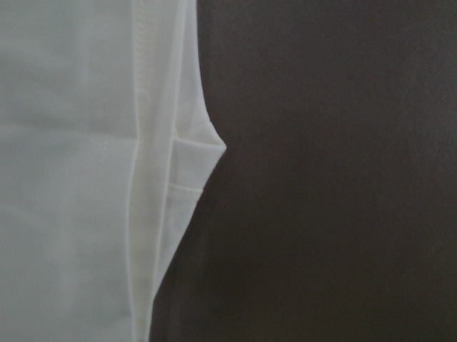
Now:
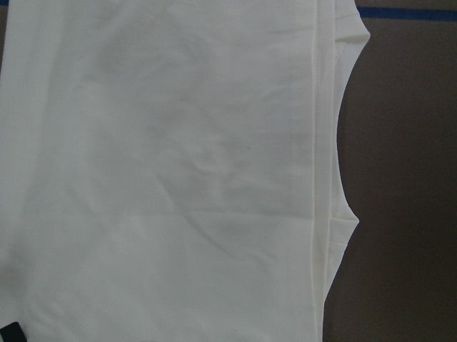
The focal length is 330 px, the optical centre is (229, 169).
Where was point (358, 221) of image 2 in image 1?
[224, 147]
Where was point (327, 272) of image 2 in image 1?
[162, 241]
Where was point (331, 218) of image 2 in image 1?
[176, 139]
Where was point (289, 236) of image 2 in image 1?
[87, 171]
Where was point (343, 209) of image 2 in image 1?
[200, 124]
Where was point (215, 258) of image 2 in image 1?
out of view
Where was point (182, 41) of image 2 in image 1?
out of view
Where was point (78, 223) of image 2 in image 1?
out of view
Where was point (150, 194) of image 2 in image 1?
out of view
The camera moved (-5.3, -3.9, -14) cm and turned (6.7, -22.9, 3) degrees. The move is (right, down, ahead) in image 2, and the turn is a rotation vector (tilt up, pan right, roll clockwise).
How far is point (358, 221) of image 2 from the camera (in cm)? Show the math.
Match in image 1: (224, 147)
Lens distortion: small
Corrected for the turn = (224, 147) rotated by (-6.7, 22.9, -3) degrees = (362, 183)
Disparity in y = 183 - 221 = -38 px
Pixels from centre = 183 - 169 = 14 px
Depth = (focal length * move down - pixels from centre * move ahead) / disparity = (330 * (-3.9) - 14 * (-14)) / (-38) = (-1287 - (-196)) / (-38) = -1091 / (-38) = 28.7 cm
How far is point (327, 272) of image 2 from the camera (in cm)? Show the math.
Match in image 1: (162, 241)
Lens distortion: small
Corrected for the turn = (162, 241) rotated by (-6.7, 22.9, -3) degrees = (301, 283)
Disparity in x = 301 - 327 = -26 px
Pixels from centre = 301 - 229 = 72 px
Depth = (focal length * move right - pixels from centre * move ahead) / disparity = (330 * (-5.3) - 72 * (-14)) / (-26) = (-1749 - (-1008)) / (-26) = -741 / (-26) = 28.5 cm
